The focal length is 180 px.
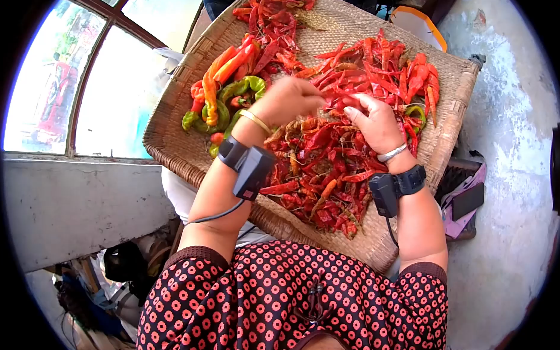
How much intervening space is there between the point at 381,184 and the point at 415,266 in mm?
162

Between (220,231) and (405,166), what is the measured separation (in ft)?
0.947

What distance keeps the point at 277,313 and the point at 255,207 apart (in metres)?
0.195

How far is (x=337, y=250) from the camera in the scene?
1.175 feet

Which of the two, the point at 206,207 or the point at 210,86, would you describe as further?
the point at 210,86

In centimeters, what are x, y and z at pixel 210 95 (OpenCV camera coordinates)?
(-13.2, -14.9, 30.8)

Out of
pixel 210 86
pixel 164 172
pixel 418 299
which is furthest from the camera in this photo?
pixel 164 172

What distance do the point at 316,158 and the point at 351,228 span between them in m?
0.164

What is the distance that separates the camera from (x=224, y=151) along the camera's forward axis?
243mm

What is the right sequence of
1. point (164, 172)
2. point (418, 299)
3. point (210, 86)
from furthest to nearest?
1. point (164, 172)
2. point (210, 86)
3. point (418, 299)

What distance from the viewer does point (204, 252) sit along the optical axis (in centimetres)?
20.9

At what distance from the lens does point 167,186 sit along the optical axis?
0.361 meters

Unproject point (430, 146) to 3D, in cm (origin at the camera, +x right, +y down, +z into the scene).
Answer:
(31.3, -5.6, 28.6)

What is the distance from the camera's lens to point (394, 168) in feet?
0.752

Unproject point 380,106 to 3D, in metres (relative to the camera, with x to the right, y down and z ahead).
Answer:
(0.145, -0.098, 0.224)

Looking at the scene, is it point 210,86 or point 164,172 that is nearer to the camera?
point 210,86

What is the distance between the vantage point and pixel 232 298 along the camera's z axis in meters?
0.171

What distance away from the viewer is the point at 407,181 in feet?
0.721

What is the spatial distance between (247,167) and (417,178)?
0.236 m

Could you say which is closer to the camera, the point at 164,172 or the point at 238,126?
the point at 238,126

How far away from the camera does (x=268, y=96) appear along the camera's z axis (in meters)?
0.235

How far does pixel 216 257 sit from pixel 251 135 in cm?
16.9

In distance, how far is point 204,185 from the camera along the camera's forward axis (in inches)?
9.91
